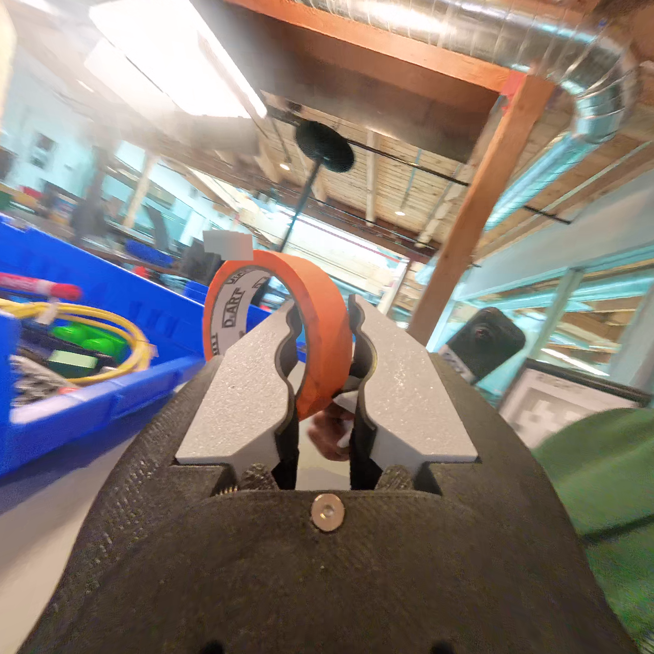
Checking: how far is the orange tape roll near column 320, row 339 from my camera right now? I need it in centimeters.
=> About 11.8 cm.
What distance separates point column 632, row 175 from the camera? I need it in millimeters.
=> About 2419 mm.
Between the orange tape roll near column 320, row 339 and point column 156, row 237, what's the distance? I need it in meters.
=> About 3.163 m.
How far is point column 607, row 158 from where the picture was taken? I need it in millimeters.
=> About 2614 mm.
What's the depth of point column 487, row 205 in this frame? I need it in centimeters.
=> About 173.9 cm.
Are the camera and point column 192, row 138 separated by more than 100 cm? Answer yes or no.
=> No.
